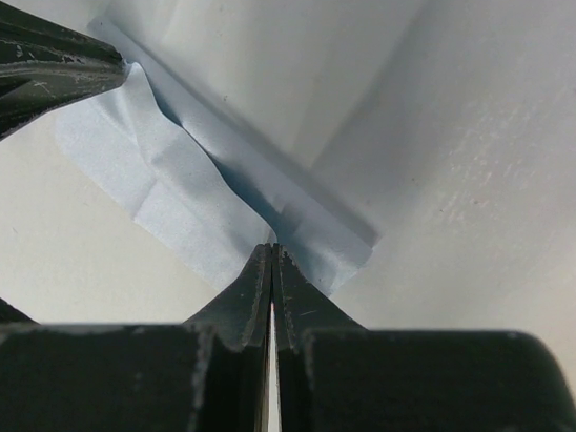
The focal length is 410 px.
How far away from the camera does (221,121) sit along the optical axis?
15.5cm

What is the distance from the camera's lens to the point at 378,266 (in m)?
0.158

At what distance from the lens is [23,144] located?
0.187 m

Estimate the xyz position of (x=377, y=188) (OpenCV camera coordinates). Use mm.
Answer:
(32, -10, 149)

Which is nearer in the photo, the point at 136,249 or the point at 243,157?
the point at 243,157

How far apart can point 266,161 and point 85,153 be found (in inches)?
3.34

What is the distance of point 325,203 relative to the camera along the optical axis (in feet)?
0.510

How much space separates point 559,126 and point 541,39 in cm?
2.7

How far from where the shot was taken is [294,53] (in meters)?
0.140

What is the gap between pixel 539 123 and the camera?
0.128m

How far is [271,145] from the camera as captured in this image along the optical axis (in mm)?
154

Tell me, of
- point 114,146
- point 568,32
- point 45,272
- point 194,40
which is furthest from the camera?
point 45,272

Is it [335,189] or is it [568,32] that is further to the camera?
[335,189]

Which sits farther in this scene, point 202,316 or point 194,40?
point 194,40

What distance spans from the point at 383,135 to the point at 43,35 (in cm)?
11.0

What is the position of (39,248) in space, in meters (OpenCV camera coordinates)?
(-0.128, 0.017, 0.206)

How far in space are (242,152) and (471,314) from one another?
10.5cm

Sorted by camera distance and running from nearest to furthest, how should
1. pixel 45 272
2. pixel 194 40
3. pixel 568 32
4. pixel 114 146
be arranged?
pixel 568 32 < pixel 194 40 < pixel 114 146 < pixel 45 272

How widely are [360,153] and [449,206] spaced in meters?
0.036

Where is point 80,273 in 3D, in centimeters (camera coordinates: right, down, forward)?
(-10.5, 2.9, 20.4)

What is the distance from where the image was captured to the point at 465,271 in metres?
0.150

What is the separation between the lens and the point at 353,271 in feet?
0.526

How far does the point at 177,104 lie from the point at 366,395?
14.5cm
